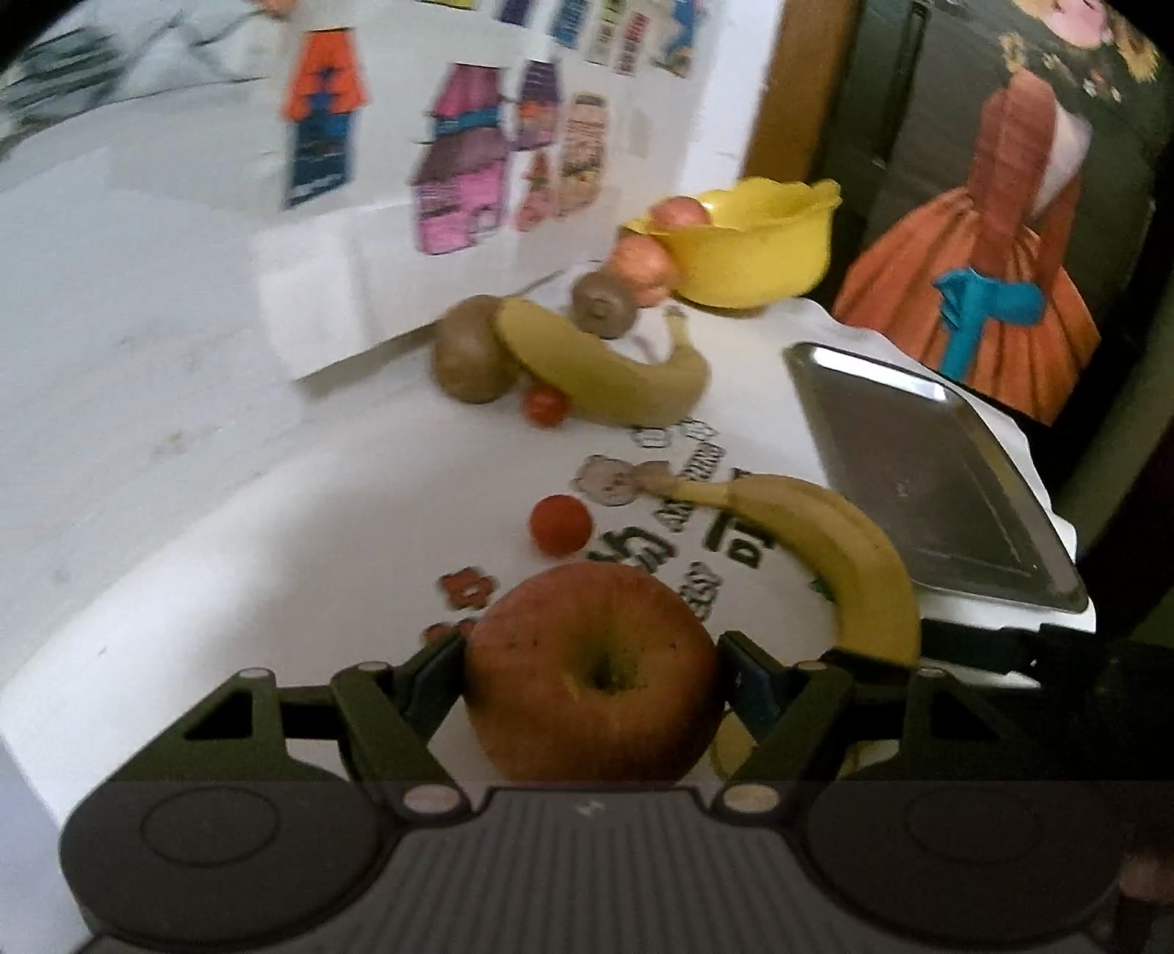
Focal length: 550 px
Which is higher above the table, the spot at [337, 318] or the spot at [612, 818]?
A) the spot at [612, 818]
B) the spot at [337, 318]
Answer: A
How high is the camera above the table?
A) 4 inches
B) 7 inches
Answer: B
